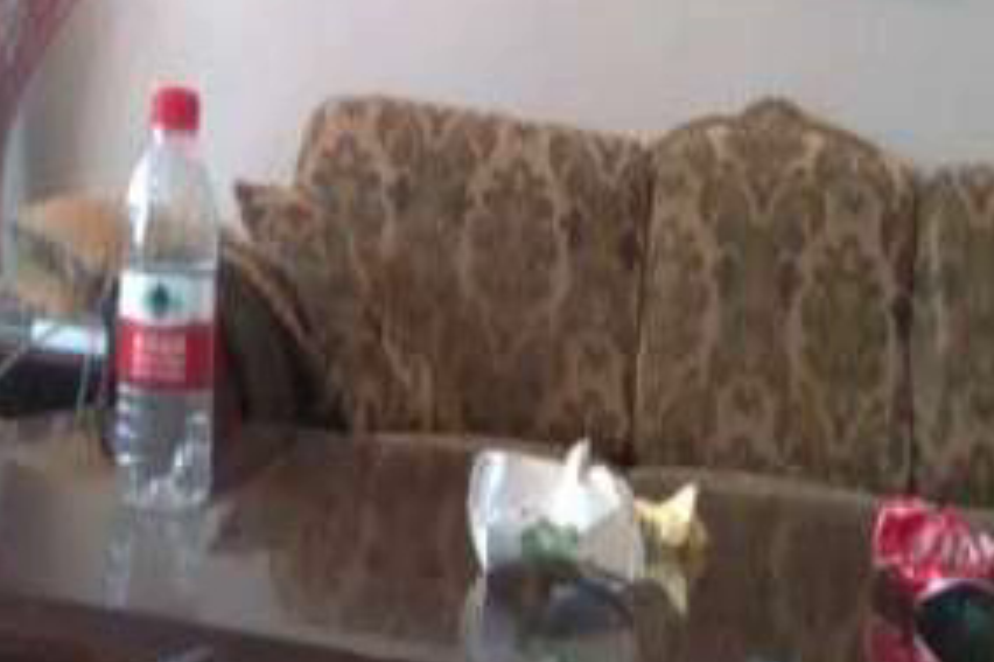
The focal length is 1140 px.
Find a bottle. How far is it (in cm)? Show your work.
Position in the image: (166, 323)
Edge pixels: (120, 297), (215, 297)
Span in the image = 215 − 120 = 95 px
True span ≈ 6.0 cm
Depth = focal length × true span ÷ span in the image = 1140 × 6.0 ÷ 95 = 72.0 cm
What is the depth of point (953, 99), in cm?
251.9
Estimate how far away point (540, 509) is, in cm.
65.9
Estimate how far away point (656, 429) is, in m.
2.224
